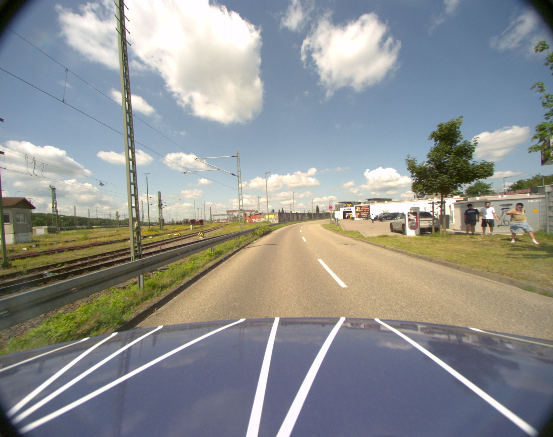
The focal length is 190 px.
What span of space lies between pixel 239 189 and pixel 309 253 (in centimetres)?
984

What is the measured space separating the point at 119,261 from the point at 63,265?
2.23m

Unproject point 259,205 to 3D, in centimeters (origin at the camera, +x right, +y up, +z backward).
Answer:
(-454, 388, -4916)

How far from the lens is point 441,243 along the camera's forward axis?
8.86 m

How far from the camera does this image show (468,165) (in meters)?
8.33

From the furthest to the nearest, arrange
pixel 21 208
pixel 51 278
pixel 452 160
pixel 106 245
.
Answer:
pixel 21 208 > pixel 106 245 > pixel 452 160 > pixel 51 278

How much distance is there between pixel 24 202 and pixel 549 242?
49169 millimetres

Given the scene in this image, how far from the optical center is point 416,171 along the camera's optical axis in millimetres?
9460

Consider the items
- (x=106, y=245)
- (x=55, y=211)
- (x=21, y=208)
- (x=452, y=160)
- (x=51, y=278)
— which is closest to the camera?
(x=51, y=278)

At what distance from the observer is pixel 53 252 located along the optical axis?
1475 centimetres

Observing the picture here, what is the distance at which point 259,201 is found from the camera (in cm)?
4902

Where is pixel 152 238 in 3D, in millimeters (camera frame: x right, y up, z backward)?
(-15912, -2251, -24786)

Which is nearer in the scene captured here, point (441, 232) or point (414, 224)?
point (441, 232)

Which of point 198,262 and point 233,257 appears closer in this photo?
point 198,262

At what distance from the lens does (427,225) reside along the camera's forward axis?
12.0 meters

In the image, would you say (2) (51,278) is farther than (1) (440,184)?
No

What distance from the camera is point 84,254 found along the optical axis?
1341 centimetres

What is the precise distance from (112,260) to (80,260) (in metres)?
3.07

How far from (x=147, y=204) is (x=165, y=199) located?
199 inches

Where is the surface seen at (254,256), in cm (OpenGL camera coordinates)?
(-107, -163, -887)

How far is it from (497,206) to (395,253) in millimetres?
6764

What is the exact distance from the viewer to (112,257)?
1206 centimetres

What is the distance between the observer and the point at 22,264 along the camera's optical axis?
1061cm
